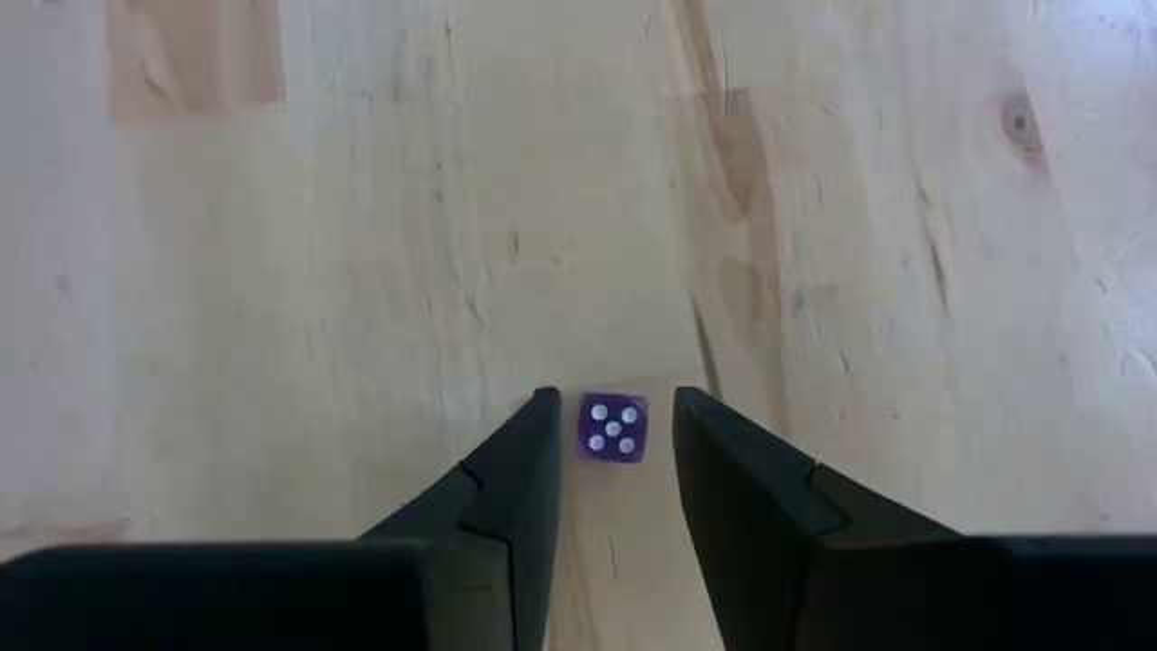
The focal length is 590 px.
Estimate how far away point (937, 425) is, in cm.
12.7
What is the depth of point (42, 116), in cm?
14.4
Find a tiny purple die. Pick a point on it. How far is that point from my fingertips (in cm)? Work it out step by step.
Where the fingertips would meet: pixel (633, 422), depth: about 10.9 cm
Tiny purple die: pixel (611, 416), depth: about 12.4 cm
Forward = object depth - fingertip depth = 12.4 - 10.9 = 1.5 cm
Right of the fingertips: about -0.3 cm
Down from the fingertips: about 0.1 cm
Total distance = sqrt(forward^2 + right^2 + down^2) = sqrt(1.5^2 + (-0.3)^2 + 0.1^2) = 1.5 cm
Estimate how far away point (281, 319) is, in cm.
13.5
